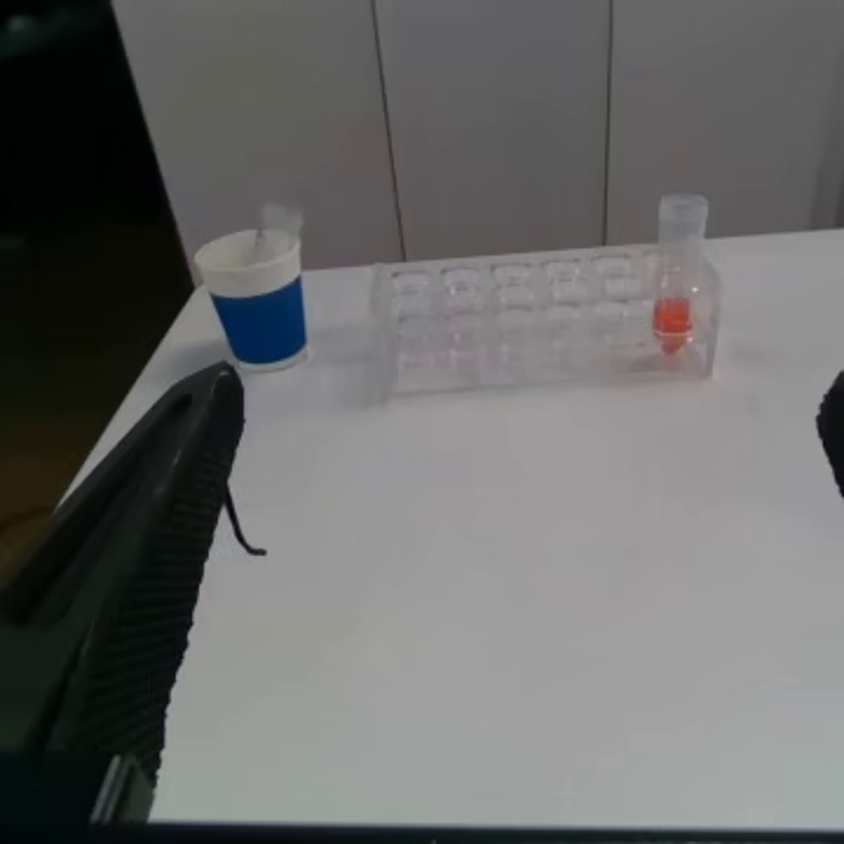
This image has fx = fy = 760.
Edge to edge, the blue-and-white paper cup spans 0.063 metres.
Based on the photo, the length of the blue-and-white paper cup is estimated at 0.105 metres.
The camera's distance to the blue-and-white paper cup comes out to 0.538 metres.
